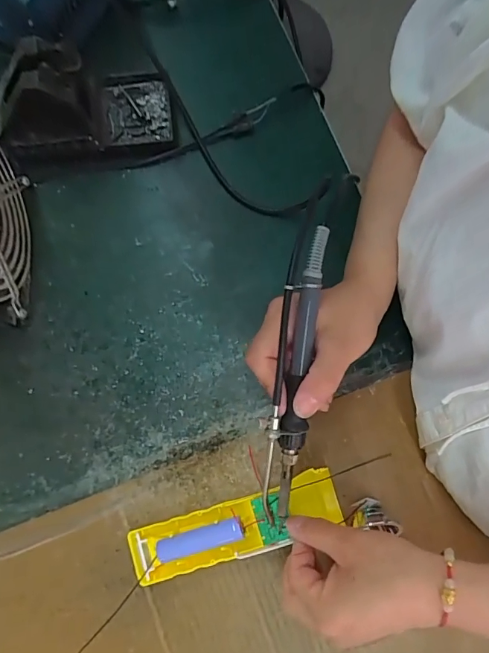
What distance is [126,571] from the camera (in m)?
0.327

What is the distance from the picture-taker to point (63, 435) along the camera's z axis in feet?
1.212

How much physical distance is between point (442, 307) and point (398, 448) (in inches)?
5.27

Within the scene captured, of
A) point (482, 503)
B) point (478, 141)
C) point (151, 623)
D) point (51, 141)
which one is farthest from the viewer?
point (51, 141)

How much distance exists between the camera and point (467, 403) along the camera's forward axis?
10.02 inches

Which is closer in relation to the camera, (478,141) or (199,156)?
(478,141)

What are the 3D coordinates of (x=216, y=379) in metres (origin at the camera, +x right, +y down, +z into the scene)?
(-0.022, 0.048, 0.379)

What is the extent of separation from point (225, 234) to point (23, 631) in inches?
14.06

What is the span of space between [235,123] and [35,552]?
397 mm

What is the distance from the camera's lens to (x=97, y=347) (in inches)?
15.36

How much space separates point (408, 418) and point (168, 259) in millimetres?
249

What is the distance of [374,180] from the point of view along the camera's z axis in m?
0.362

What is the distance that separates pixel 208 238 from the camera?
0.415 metres

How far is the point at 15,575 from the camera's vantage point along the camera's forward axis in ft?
1.076

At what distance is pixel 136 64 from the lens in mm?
498

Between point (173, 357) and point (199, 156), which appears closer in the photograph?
point (173, 357)

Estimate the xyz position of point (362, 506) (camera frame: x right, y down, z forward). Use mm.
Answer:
(89, 137, 308)

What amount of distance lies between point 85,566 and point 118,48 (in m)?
0.469

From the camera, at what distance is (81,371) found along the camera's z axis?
0.384 metres

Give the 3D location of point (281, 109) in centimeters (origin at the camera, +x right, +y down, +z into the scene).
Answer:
(3.6, -18.8, 42.3)

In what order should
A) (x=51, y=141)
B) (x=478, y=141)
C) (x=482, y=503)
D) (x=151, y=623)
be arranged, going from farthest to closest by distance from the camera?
(x=51, y=141) → (x=151, y=623) → (x=482, y=503) → (x=478, y=141)

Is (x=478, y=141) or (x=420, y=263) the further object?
(x=420, y=263)

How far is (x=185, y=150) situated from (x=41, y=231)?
5.67 inches
